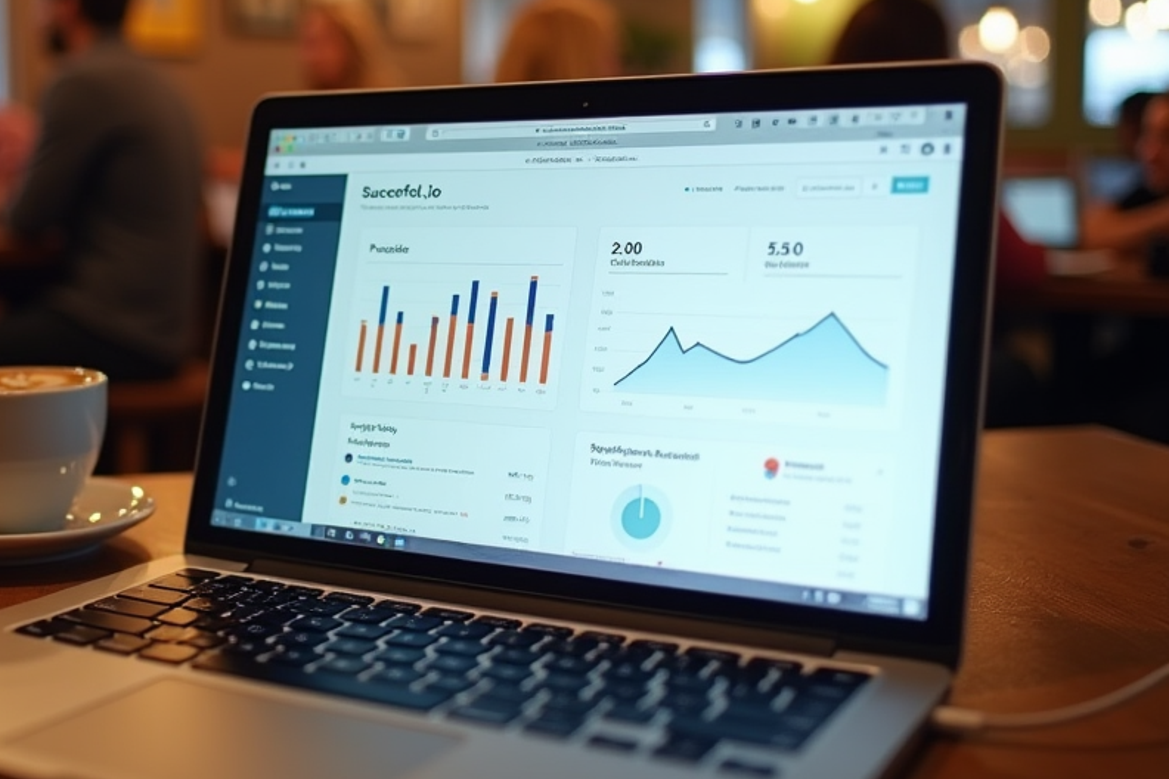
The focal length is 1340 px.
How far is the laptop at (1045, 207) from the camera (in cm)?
435.2
